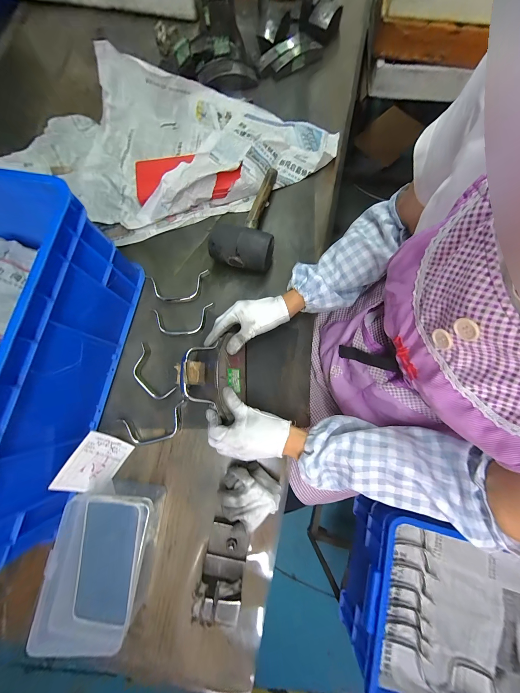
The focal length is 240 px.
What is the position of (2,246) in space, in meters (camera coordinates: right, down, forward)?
(-0.483, -0.188, 0.457)

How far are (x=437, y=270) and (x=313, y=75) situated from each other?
71.9 centimetres

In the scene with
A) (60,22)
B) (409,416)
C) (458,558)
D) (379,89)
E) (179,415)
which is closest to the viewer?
(409,416)

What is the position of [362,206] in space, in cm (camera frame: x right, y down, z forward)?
(59.8, -81.9, 142.5)

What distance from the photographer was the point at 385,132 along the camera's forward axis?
53.30 inches

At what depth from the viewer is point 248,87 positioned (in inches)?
23.55

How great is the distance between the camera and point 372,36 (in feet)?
2.66

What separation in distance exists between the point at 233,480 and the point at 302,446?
0.12m

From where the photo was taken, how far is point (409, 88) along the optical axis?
872 mm

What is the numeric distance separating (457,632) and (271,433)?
0.68 m

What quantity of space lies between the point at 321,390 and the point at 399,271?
320 millimetres

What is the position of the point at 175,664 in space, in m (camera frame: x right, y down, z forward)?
(-0.126, 0.472, 0.361)

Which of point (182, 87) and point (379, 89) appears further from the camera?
point (379, 89)

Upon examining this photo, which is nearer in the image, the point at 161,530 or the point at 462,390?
the point at 462,390

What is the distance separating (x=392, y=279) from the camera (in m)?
0.30

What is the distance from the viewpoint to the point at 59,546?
330mm

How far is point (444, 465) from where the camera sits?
0.954ft

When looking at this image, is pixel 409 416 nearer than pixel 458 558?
Yes

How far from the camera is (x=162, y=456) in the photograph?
43.2 cm

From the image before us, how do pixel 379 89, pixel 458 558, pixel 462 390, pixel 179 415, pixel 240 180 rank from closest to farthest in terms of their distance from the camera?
pixel 462 390 → pixel 179 415 → pixel 240 180 → pixel 458 558 → pixel 379 89

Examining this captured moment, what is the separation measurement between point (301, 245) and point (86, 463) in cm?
56.2

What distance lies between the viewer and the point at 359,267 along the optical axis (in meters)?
0.40

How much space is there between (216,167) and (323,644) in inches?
72.56
